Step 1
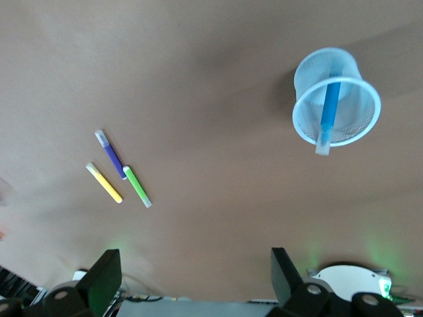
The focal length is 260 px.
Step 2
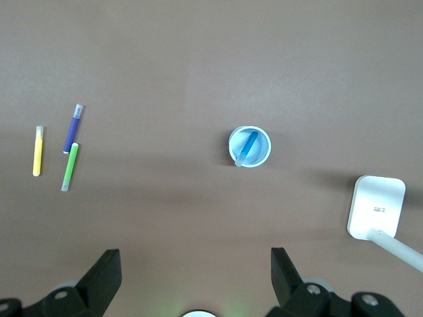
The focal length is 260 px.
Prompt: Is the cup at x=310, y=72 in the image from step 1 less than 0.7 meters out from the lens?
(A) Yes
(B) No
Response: (A)

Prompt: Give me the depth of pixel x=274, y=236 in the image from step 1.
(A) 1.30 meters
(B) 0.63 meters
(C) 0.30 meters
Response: (B)

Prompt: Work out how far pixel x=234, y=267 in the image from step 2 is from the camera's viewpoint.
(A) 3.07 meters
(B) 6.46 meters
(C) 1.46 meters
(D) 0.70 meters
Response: (D)

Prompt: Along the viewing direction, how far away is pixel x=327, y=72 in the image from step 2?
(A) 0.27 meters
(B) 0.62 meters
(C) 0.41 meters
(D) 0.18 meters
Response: (B)

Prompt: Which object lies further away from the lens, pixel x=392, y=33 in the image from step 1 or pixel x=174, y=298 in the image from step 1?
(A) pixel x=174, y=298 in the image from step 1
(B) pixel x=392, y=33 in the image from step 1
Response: (A)

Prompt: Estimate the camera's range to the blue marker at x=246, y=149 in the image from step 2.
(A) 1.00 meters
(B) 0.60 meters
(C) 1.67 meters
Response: (B)

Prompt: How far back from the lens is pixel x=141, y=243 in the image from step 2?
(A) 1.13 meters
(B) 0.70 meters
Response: (B)

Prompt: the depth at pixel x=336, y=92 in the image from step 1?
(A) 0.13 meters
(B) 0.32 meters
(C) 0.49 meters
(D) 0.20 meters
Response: (B)

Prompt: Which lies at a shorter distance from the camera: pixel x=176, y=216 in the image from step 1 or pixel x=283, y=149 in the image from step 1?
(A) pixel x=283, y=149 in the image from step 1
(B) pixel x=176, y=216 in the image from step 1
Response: (A)

